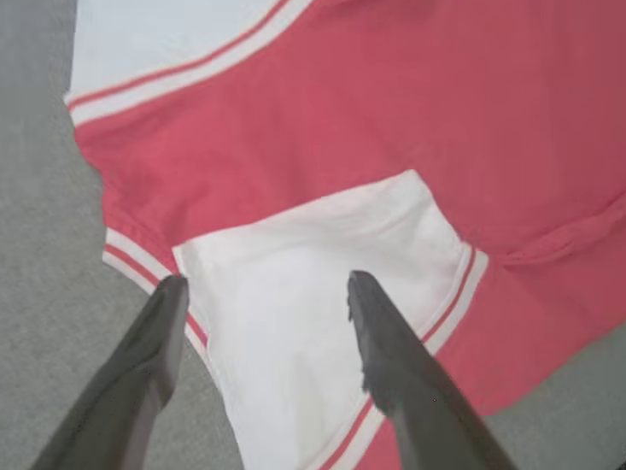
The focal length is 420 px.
- Nearer to camera: the spot at pixel (368, 461), or the spot at pixel (89, 455)?
1: the spot at pixel (89, 455) 2: the spot at pixel (368, 461)
- 1
- Between the spot at pixel (412, 299) and the spot at pixel (423, 103), which is further from where the shot was taken?
1: the spot at pixel (412, 299) 2: the spot at pixel (423, 103)
- 2
- Give me the depth of the white sleeve at (310, 283).
1: 127 millimetres 2: 54 millimetres 3: 196 millimetres 4: 83 millimetres
- 3
- The spot at pixel (29, 367) or the spot at pixel (325, 49), farther from camera?
1: the spot at pixel (325, 49) 2: the spot at pixel (29, 367)
- 1
